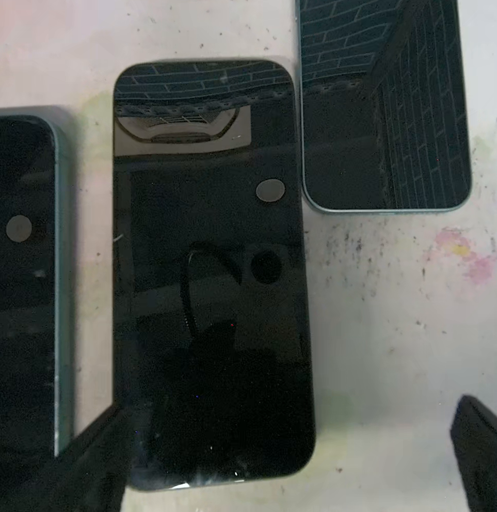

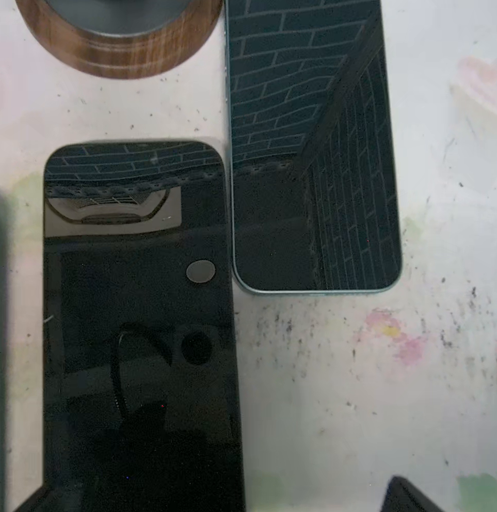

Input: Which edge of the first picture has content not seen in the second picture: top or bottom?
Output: bottom
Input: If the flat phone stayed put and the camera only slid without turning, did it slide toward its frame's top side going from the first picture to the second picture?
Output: yes
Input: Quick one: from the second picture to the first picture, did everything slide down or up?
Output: up
